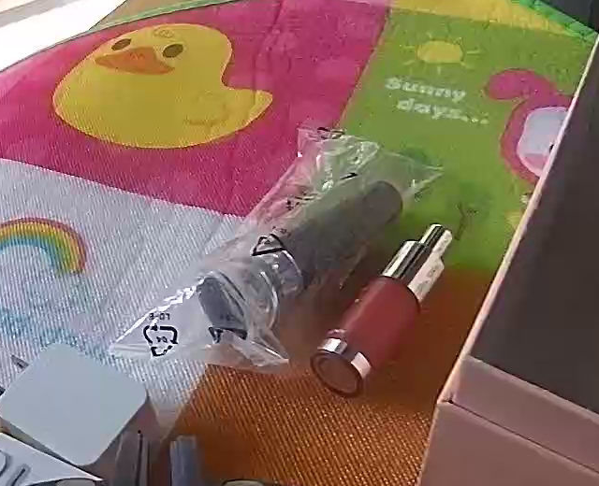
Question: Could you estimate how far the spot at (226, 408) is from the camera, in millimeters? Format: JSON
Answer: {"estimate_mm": 227}

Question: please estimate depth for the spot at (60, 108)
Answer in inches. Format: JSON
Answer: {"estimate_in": 13.9}

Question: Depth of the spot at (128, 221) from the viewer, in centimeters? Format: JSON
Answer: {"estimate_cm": 29.2}

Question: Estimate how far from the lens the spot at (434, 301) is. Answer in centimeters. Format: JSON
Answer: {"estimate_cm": 25.6}

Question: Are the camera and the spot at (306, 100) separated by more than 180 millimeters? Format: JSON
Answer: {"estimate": true}

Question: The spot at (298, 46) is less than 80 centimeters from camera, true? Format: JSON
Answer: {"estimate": true}

